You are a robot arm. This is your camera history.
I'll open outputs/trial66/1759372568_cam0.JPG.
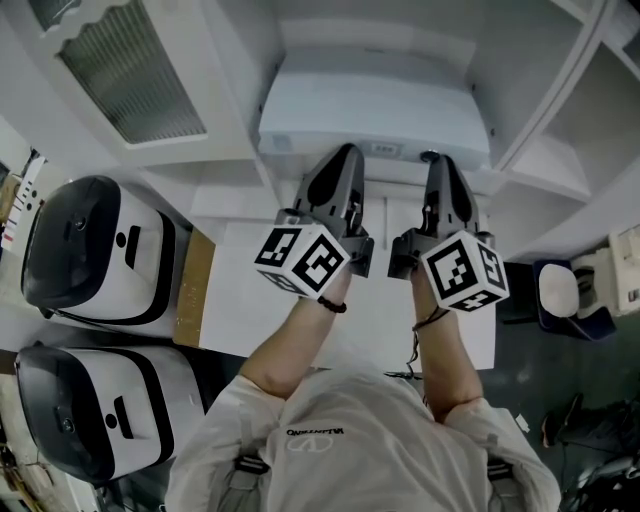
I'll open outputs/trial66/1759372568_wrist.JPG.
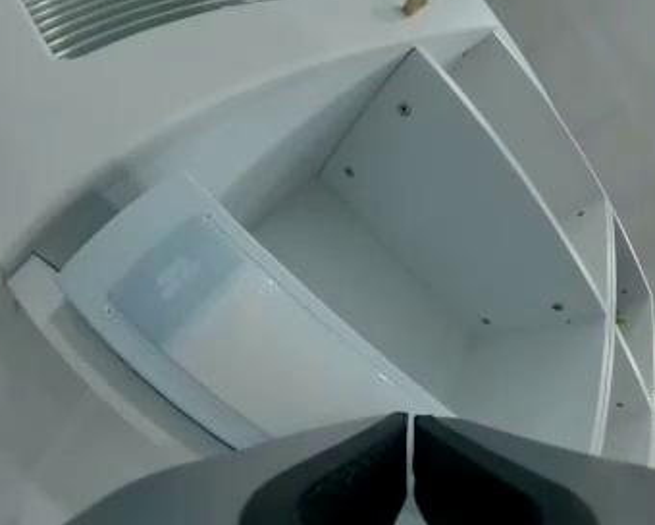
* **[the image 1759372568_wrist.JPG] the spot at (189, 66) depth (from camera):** 12 centimetres
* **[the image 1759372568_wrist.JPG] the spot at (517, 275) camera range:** 32 centimetres
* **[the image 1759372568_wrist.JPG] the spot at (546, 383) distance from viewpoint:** 28 centimetres
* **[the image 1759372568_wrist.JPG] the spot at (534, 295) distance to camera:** 32 centimetres
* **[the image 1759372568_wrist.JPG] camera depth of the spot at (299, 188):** 41 centimetres
